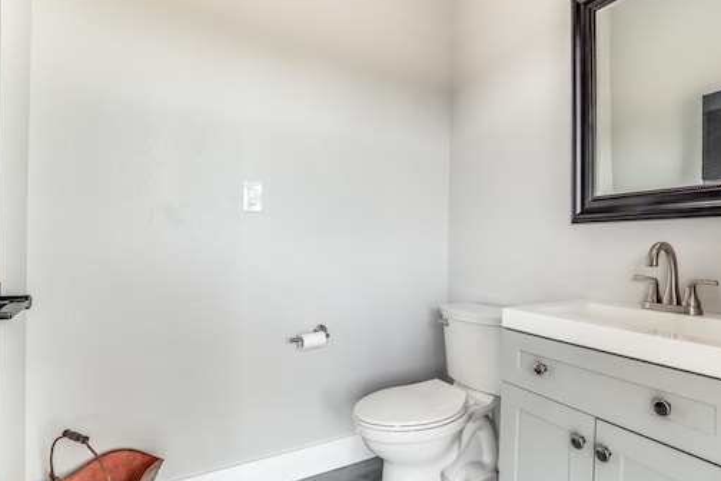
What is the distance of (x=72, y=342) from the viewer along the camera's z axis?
4.60ft

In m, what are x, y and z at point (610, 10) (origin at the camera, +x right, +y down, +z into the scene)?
(0.89, -0.81, 1.32)

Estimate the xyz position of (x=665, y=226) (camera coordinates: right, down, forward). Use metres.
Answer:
(0.98, -0.04, 1.16)

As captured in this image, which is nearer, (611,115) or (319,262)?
(611,115)

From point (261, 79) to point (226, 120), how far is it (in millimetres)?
235

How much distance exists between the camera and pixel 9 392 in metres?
1.18

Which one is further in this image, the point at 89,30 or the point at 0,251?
the point at 89,30

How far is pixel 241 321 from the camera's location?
1.63m

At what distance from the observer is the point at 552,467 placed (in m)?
1.01

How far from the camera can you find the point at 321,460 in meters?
1.77

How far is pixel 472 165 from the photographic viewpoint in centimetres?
196

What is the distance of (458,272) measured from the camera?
2027mm

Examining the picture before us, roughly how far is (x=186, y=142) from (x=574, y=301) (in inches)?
61.2

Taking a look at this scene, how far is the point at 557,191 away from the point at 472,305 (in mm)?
634

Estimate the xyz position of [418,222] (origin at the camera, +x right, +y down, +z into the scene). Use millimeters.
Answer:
(313, -92, 2035)

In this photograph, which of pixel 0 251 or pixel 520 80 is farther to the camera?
pixel 520 80

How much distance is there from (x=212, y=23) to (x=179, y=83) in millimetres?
280

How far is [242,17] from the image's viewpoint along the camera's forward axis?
5.41 ft

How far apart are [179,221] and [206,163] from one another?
243 millimetres

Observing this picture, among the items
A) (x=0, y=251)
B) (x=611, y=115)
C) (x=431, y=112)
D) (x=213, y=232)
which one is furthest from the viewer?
(x=431, y=112)

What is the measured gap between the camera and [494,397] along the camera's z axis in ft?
5.05

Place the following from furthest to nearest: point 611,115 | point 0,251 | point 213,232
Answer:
point 213,232
point 611,115
point 0,251

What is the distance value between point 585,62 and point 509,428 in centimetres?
131
